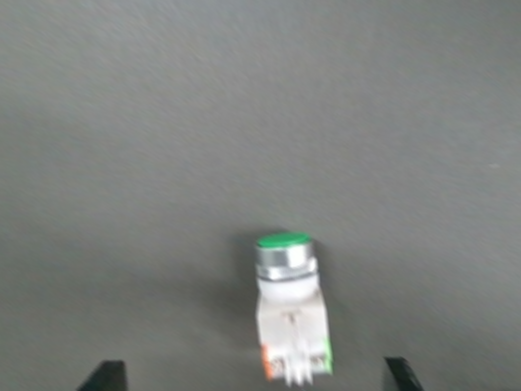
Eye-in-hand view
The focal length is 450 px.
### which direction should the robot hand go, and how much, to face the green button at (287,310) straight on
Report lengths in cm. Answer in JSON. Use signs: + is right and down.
{"right_cm": 1.1, "down_cm": -2.1}

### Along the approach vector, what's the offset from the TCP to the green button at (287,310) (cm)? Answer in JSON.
{"answer_cm": 3.1}

